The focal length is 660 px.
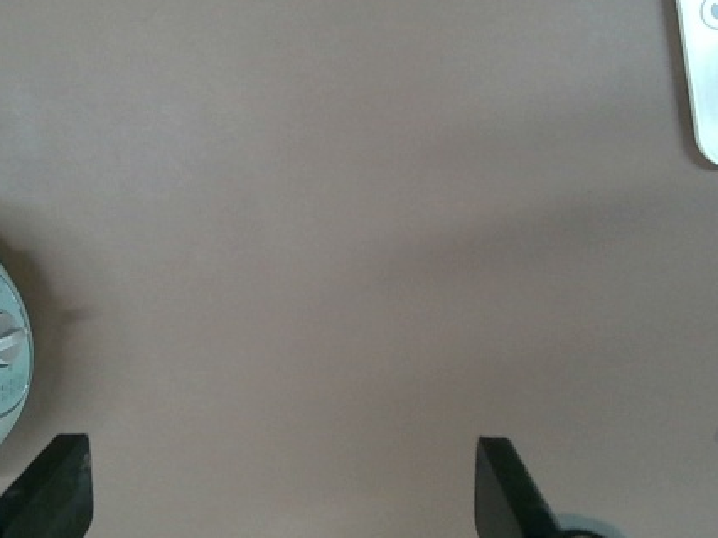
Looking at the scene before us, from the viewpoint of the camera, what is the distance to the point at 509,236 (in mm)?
577

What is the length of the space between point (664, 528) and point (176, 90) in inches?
23.62

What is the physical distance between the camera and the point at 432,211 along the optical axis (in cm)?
56.8

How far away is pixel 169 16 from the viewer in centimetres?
52.1

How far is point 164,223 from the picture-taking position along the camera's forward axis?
0.56 meters

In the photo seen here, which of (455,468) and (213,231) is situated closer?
(213,231)

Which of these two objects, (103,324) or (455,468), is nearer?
(103,324)

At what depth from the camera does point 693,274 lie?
23.38 inches

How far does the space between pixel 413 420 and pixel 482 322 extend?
0.11m

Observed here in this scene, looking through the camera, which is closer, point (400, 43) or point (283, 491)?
point (400, 43)

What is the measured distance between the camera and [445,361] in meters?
0.60

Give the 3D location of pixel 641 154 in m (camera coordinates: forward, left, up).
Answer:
(0.569, -0.243, 0.099)

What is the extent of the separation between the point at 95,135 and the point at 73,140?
19mm

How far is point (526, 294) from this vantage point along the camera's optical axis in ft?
1.93

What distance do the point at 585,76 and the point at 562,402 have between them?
28.9cm

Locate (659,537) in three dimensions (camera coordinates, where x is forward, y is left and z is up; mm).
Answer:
(644, -282, -251)

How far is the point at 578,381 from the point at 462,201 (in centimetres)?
19.7

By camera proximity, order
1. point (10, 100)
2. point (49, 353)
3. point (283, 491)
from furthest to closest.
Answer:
point (283, 491), point (49, 353), point (10, 100)

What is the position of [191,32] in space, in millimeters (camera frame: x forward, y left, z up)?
(524, 140, 196)

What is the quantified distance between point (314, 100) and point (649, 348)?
0.37 meters

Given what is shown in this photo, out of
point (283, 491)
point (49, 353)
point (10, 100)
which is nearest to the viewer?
point (10, 100)

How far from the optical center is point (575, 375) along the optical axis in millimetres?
606

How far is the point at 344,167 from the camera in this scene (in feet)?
1.82
